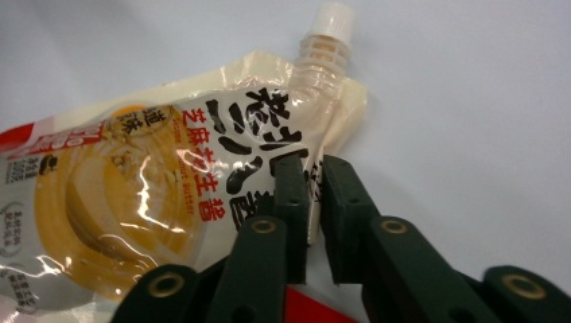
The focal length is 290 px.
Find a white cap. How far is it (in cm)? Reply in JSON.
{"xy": [331, 20], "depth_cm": 10.7}
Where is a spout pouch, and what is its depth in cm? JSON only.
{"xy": [169, 194], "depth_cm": 9.7}
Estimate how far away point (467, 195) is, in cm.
11.2
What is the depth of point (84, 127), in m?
0.12
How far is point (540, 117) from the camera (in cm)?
12.3
